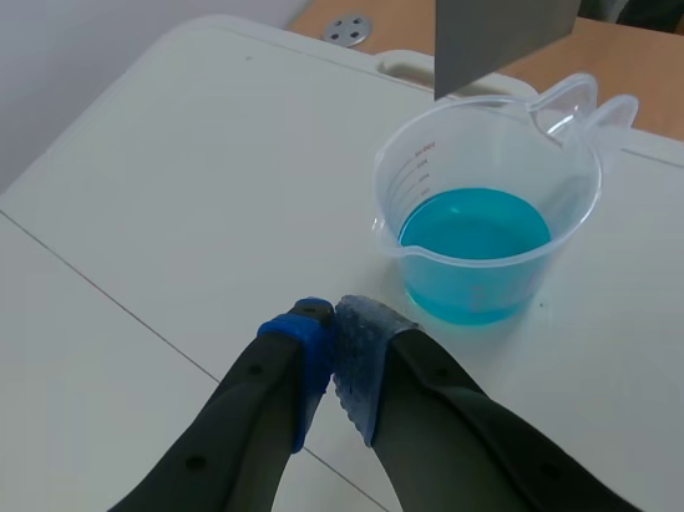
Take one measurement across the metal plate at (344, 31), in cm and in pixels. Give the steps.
Physical size ≈ 7.6 cm
Edge pixels: (324, 30), (370, 30)
Apparent size = 370 − 324 = 46 px
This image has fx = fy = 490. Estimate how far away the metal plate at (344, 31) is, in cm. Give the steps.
Depth = focal length × physical size / apparent size = 490 × 7.6 / 46 = 81.0 cm
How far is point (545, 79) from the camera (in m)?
0.595
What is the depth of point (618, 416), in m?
0.231
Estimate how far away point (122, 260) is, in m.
0.361
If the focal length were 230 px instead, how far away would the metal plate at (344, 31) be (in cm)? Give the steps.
Depth = focal length × physical size / apparent size = 230 × 7.6 / 46 = 38.0 cm
